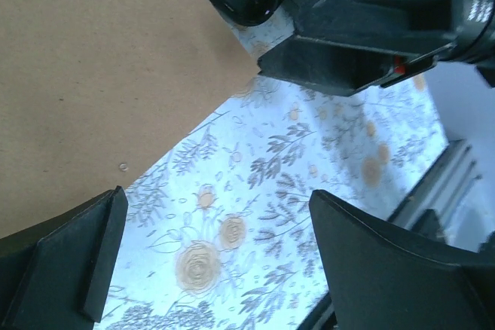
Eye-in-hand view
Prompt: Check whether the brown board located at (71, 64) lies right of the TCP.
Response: No.

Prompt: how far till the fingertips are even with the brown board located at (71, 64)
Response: 10.4cm.

